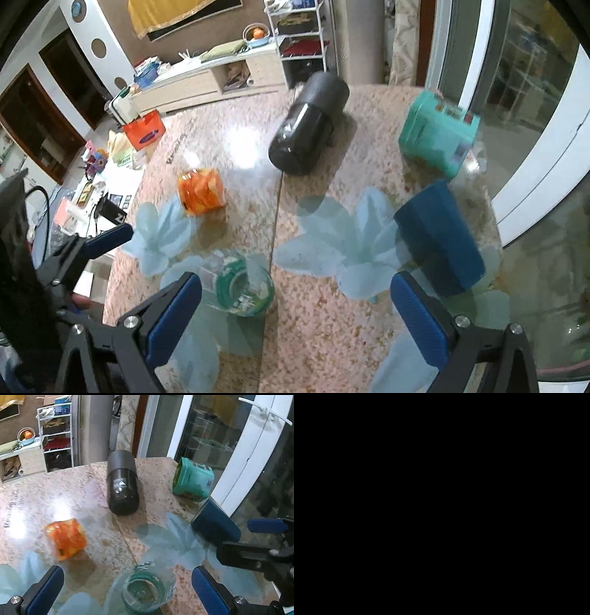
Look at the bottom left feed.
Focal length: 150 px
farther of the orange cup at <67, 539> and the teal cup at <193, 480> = the teal cup
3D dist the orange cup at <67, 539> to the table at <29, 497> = 9 inches
